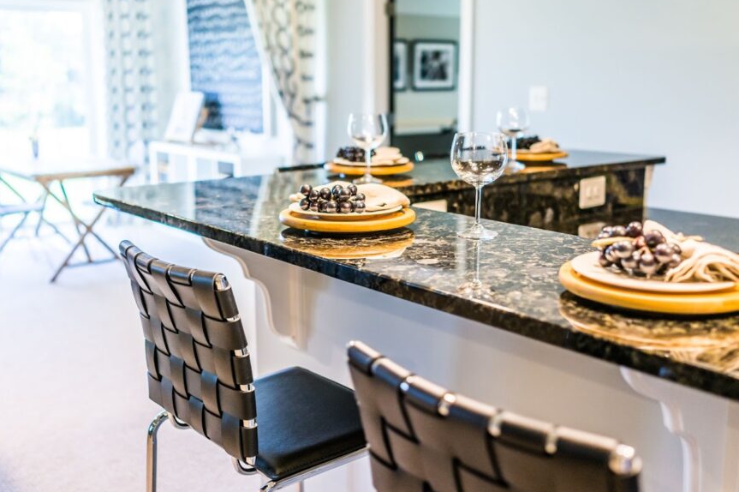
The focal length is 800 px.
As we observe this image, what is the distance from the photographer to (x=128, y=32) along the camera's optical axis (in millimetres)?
6897

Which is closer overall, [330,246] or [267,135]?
[330,246]

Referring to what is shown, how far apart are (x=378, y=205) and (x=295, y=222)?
0.20 metres

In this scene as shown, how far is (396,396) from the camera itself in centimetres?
96

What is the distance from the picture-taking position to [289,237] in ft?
5.59

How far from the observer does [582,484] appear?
0.80 metres

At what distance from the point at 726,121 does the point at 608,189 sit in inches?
27.7

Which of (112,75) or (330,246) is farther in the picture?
(112,75)

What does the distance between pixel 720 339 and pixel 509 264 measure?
479mm

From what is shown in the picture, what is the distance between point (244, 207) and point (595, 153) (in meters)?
2.02

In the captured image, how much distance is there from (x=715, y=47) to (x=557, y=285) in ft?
8.38

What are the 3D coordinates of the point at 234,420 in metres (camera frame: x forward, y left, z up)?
(1.51, 0.26, -0.33)

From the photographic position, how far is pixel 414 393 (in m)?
0.93

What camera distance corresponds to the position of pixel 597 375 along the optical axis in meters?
1.34

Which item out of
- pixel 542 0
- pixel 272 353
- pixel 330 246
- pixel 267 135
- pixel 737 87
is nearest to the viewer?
pixel 330 246

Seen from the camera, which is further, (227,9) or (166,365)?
(227,9)

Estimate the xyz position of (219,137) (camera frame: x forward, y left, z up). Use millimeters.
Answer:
(6765, 1269, 917)

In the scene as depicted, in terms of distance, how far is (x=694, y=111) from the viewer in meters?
3.52

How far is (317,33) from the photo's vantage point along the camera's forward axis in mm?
5466

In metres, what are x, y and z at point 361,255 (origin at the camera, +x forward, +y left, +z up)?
(1.54, 0.01, -0.02)

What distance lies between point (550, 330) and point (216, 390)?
27.1 inches

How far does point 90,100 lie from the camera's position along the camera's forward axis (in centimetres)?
731

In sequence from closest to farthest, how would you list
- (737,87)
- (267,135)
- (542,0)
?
1. (737,87)
2. (542,0)
3. (267,135)
